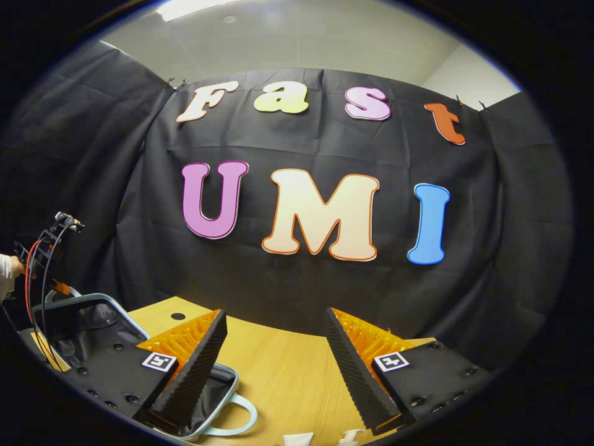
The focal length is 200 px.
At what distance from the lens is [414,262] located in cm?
60.3

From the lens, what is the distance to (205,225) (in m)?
0.700

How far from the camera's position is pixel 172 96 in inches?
33.11

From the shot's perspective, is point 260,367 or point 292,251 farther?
point 292,251

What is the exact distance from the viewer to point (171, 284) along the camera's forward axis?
28.20 inches

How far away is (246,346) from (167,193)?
2.532 feet

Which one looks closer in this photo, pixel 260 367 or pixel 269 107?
pixel 260 367

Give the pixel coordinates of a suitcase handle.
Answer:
(235,415)

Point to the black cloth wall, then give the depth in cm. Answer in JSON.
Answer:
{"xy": [315, 297], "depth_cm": 64.3}

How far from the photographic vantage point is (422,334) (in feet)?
1.899

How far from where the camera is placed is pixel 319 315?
2.087 feet

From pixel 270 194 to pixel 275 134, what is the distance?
294mm

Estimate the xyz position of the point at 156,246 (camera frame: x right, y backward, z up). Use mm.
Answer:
(-637, -734, -120)

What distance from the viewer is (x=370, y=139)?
0.681 m

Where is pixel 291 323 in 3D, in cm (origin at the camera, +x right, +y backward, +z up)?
(-1.2, -64.7, -41.6)

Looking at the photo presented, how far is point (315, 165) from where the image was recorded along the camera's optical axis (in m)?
0.685

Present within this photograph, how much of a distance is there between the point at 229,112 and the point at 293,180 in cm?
53.3

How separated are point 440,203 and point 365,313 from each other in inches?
20.96

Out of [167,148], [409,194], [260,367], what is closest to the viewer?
[260,367]
